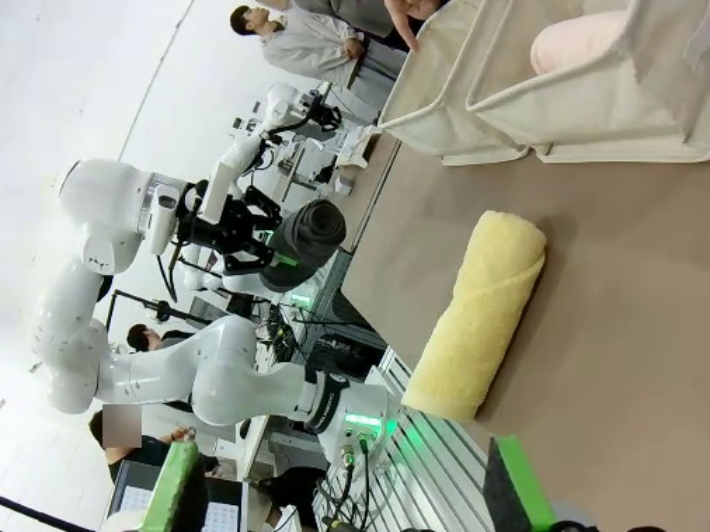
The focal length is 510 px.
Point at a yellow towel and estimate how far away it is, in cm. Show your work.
Location: (467, 344)
Edges: (437, 415), (520, 218)
Apparent size = sqrt((520 - 437)^2 + (415 - 218)^2) = 214 px
Real size: about 21.2 cm
Depth = focal length * real size / apparent size = 510 * 21.2 / 214 = 50.5 cm
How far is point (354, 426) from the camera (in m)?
1.010
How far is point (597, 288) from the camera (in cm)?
41.7
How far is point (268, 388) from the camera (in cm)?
98.3
